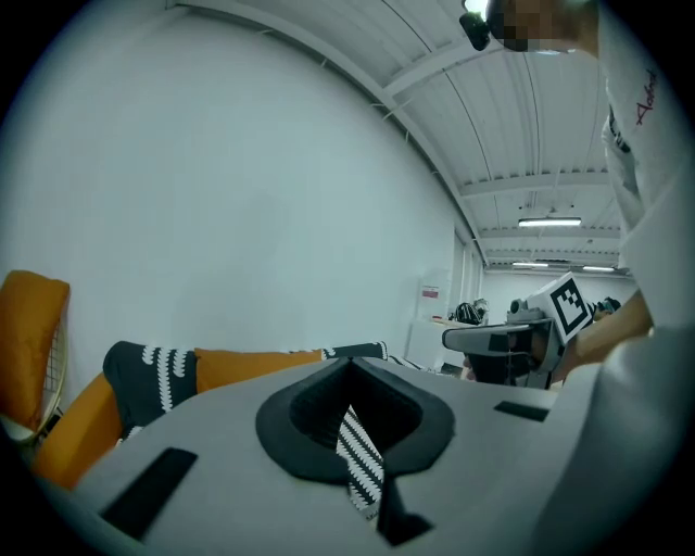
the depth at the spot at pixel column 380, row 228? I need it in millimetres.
1200 millimetres.
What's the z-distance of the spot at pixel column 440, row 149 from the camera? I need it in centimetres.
161.4 centimetres.
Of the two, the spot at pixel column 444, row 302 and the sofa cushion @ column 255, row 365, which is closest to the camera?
The sofa cushion @ column 255, row 365.
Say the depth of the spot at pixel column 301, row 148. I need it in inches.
30.6 inches.
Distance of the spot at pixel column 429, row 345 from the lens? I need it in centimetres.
130.9 centimetres.
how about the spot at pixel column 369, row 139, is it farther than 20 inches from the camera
Yep.
